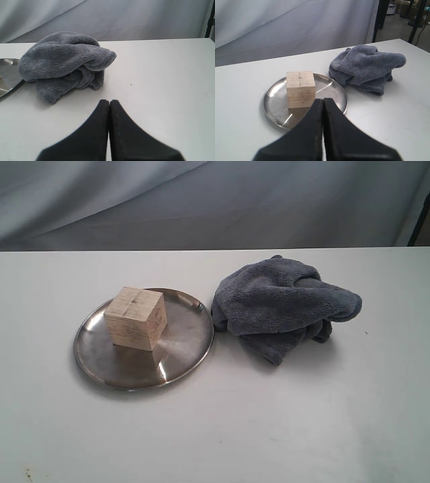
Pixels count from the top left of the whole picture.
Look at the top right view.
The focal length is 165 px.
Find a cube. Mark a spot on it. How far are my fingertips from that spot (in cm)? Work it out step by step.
Where the fingertips would meet: pixel (324, 117), depth ≈ 12.0 cm
Cube: pixel (300, 88), depth ≈ 45.9 cm
Forward = object depth - fingertip depth = 45.9 - 12.0 = 33.9 cm
Right of the fingertips ≈ -6.0 cm
Down from the fingertips ≈ 1.2 cm
Total distance = sqrt(forward^2 + right^2 + down^2) = sqrt(33.9^2 + (-6.0)^2 + 1.2^2) = 34.4 cm
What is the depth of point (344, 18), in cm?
131.8
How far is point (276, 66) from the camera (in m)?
0.686
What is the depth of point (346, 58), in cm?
57.6
